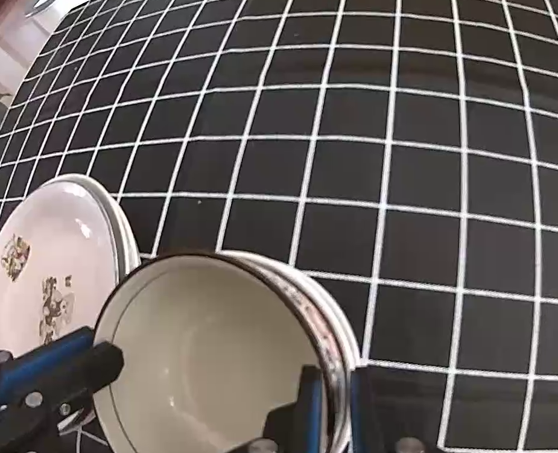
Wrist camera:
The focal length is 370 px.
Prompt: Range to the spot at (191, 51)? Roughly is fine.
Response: 32 centimeters

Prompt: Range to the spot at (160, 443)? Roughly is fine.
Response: 14 centimeters

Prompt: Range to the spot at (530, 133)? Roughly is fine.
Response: 21 centimeters

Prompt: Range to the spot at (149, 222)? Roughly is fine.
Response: 26 centimeters

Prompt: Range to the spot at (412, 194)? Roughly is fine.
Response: 22 centimeters

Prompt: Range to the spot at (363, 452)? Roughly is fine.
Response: 7 centimeters

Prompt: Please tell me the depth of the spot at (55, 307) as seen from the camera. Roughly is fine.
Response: 24 centimeters

